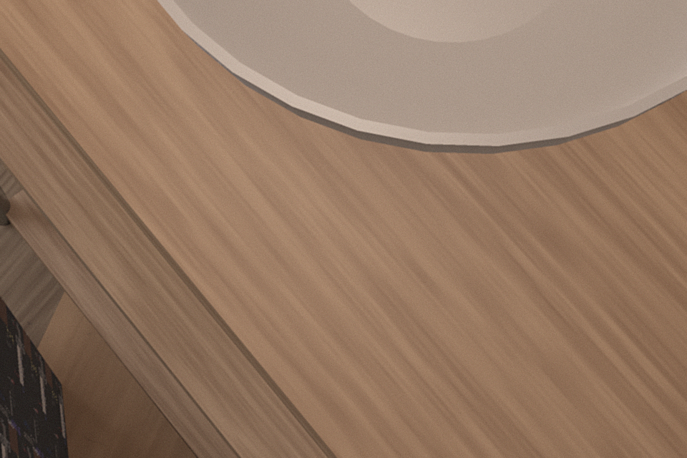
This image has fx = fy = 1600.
[request] Looking at this photo, is the spot at (581, 327) or the spot at (201, 385) farther from where the picture was taken?
[reply] The spot at (201, 385).
[request] Looking at this photo, is the spot at (184, 393) or the spot at (388, 81) farther from where the picture was taken?
[reply] The spot at (184, 393).
[request] Looking at this photo, is the spot at (398, 56) or the spot at (47, 240) farther from where the picture was taken?
[reply] The spot at (47, 240).
[request] How far into the scene is the spot at (467, 446), counting from the camera?
[reply] Around 16.3 inches.
[request] What is the direct line distance between the spot at (467, 446) and the spot at (581, 327)?
[reply] Around 1.8 inches.
[request] What is the Euclidean distance between the spot at (47, 240) and the spot at (398, 56)?
[reply] Around 22.2 inches.
